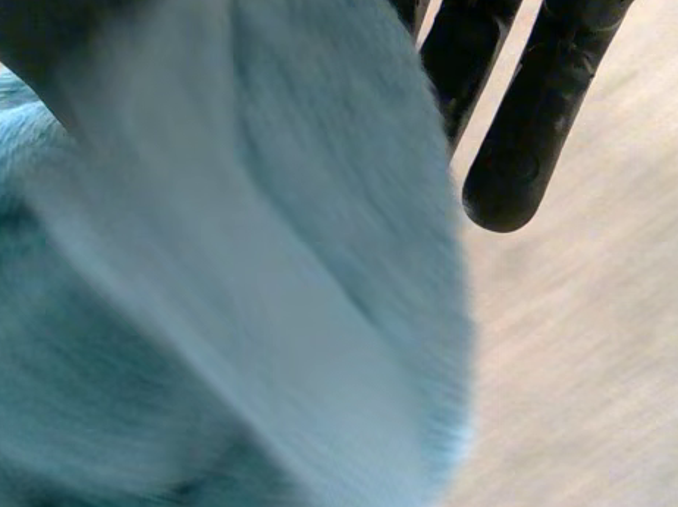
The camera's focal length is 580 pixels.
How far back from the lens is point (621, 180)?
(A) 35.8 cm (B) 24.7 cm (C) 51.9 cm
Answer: C
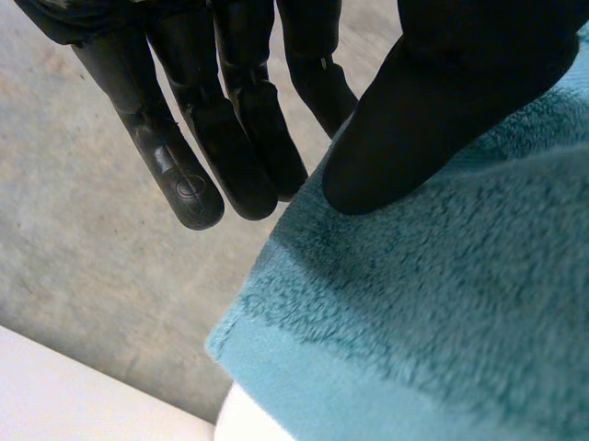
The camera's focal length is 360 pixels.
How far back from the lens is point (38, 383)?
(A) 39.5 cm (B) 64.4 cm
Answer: A
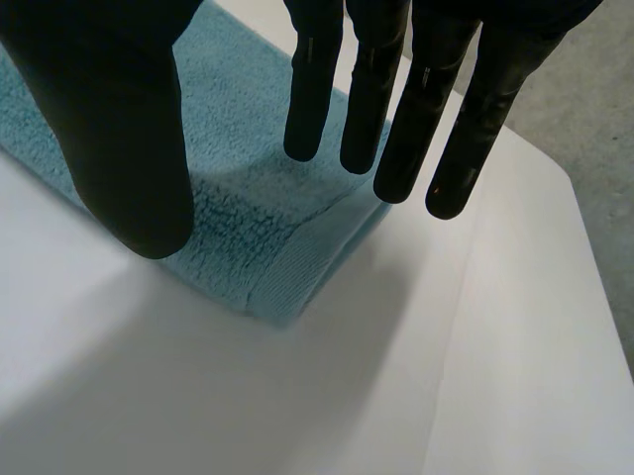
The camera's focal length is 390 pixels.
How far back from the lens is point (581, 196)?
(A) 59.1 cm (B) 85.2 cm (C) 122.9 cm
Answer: A
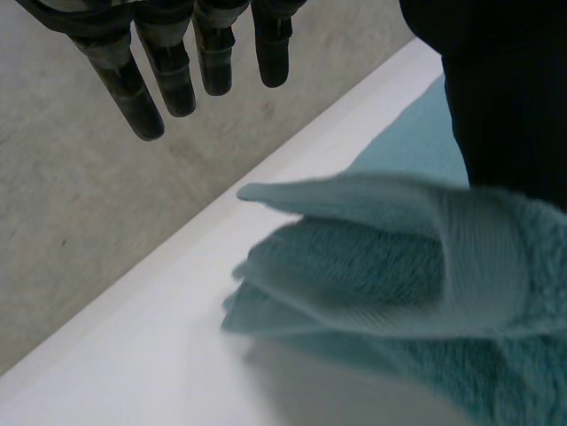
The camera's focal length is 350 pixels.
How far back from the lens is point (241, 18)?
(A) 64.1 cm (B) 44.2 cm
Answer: A
